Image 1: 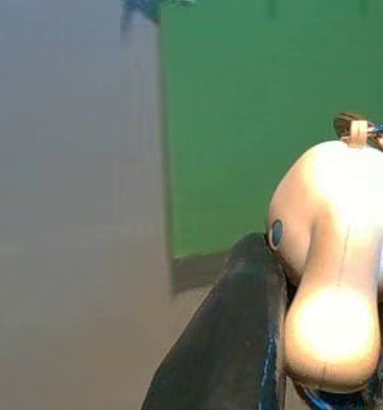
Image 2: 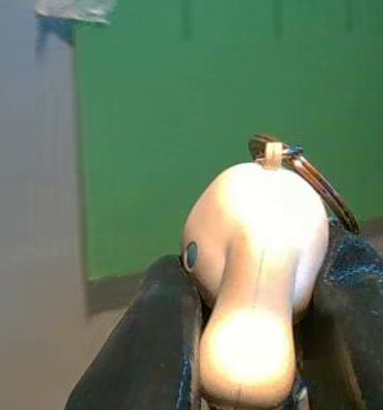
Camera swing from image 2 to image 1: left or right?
Left.

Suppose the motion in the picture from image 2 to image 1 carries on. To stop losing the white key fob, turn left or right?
Right.

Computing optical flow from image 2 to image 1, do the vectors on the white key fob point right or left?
Right.

